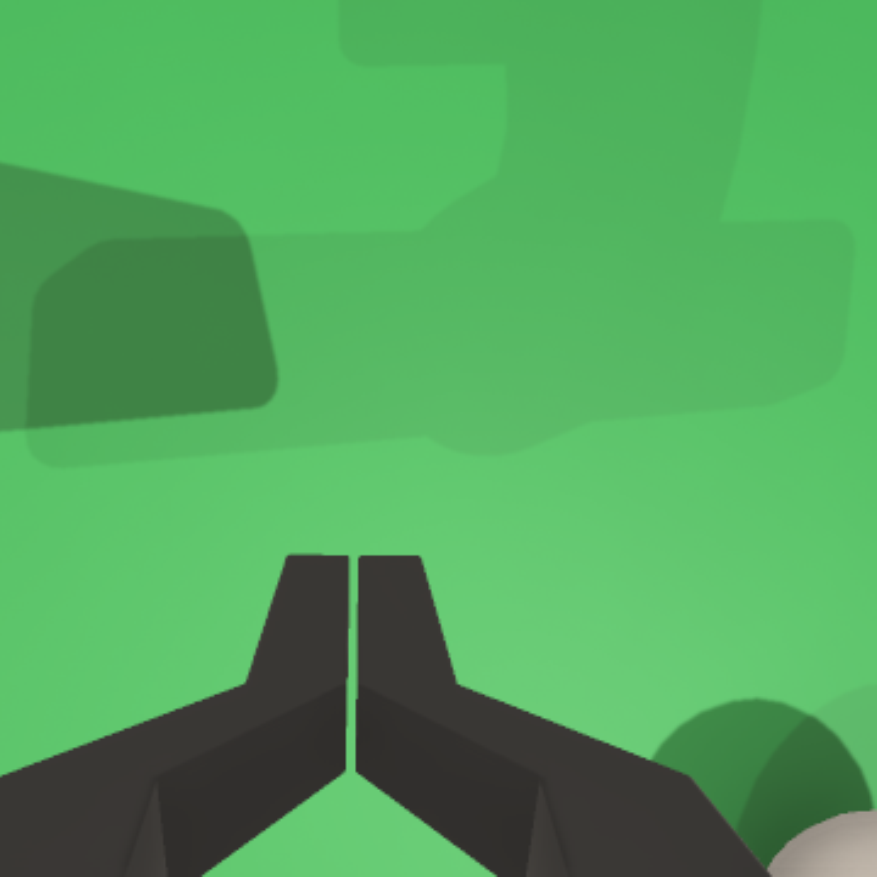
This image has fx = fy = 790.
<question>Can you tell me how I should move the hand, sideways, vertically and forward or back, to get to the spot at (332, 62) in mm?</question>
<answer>4 mm to the left, then 65 mm up, then 98 mm forward.</answer>
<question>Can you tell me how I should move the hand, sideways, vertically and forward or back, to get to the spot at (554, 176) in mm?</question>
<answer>45 mm to the right, then 42 mm up, then 101 mm forward.</answer>
